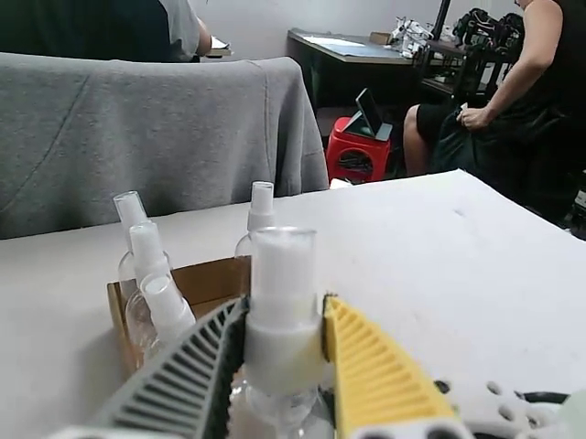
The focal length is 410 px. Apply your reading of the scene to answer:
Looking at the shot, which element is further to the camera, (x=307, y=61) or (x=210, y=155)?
(x=307, y=61)

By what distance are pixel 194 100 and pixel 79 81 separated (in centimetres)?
13.1

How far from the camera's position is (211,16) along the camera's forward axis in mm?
2202

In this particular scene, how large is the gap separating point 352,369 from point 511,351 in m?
0.393

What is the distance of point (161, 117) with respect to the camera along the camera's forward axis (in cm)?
51.9

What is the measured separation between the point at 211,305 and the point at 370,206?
0.310 meters

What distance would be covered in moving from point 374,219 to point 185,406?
547 millimetres

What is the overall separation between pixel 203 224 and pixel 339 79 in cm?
207.4

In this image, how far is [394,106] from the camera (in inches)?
103.46

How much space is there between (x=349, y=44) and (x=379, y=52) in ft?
0.605

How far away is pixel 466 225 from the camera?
0.628 m

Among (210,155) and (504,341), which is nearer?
(504,341)

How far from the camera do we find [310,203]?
63.2 cm

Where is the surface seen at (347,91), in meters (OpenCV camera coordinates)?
(0.316, -0.775, 2.481)

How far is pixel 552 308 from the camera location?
1.567 ft

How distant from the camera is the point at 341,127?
6.647 feet

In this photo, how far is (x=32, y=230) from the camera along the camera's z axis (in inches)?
20.92

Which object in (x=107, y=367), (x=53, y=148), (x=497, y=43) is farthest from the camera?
(x=497, y=43)

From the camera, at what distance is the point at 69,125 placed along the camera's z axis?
1.553ft

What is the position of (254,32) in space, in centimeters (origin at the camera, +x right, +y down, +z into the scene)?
(-23.1, -106.9, 234.8)

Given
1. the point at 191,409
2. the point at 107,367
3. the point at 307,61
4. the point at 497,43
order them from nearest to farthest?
the point at 191,409 < the point at 107,367 < the point at 497,43 < the point at 307,61

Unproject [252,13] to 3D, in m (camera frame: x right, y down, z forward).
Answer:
(-0.235, -1.150, 2.295)

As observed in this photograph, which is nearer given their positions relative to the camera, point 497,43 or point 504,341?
point 504,341
